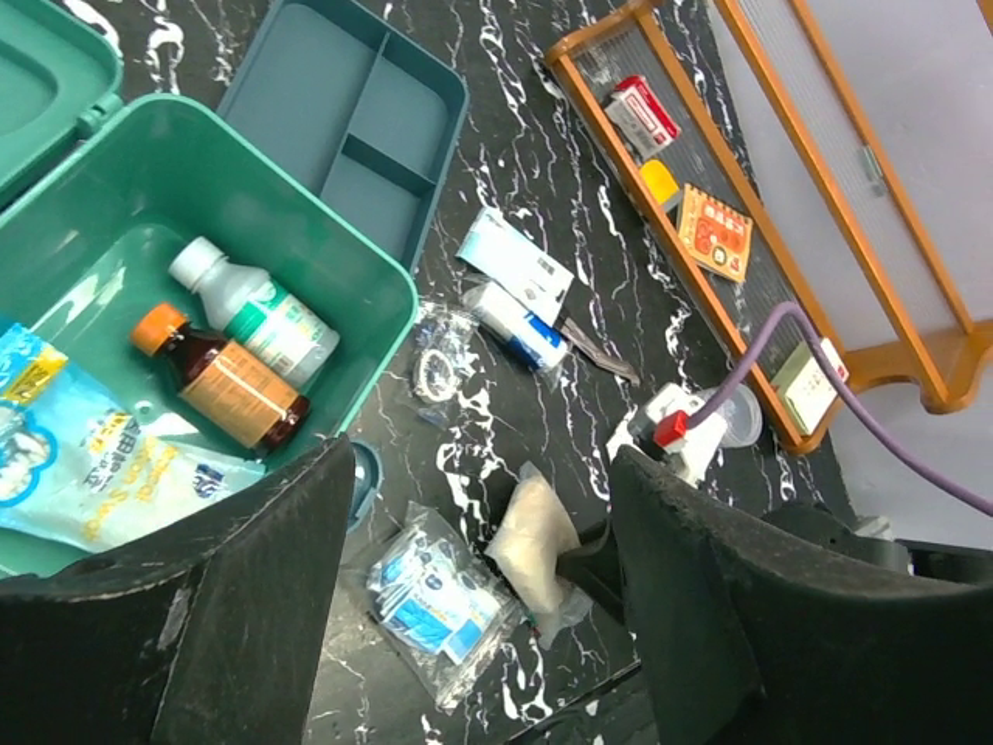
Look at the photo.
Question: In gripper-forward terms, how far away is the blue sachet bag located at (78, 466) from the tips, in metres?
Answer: The forward offset of the blue sachet bag located at (78, 466) from the gripper's fingertips along the gripper's axis is 0.077 m.

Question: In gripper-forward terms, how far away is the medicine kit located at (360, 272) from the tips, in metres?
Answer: The forward offset of the medicine kit located at (360, 272) from the gripper's fingertips along the gripper's axis is 0.170 m.

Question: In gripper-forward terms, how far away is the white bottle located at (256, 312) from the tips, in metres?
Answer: The forward offset of the white bottle located at (256, 312) from the gripper's fingertips along the gripper's axis is 0.168 m.

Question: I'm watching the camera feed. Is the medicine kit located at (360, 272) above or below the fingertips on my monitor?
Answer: The medicine kit located at (360, 272) appears above the fingertips in the picture.

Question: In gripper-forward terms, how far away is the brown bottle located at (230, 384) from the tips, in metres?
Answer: The forward offset of the brown bottle located at (230, 384) from the gripper's fingertips along the gripper's axis is 0.127 m.

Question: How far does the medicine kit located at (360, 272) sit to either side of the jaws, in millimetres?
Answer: Measured left/right from the fingertips, the medicine kit located at (360, 272) sits 66 mm left.

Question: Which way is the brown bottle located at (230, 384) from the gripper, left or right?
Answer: In the photo, the brown bottle located at (230, 384) is found to the left of the gripper.

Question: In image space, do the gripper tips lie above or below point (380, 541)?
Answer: The gripper tips appear above point (380, 541) in the picture.

